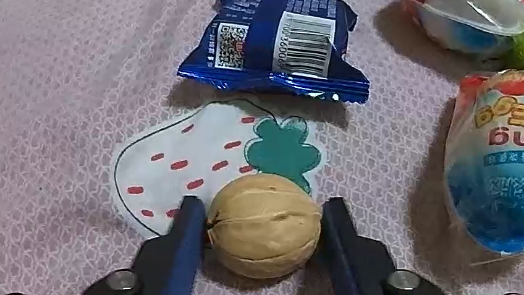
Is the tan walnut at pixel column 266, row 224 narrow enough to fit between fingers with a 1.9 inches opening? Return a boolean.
true
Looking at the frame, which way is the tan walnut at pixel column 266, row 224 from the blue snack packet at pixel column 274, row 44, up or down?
down
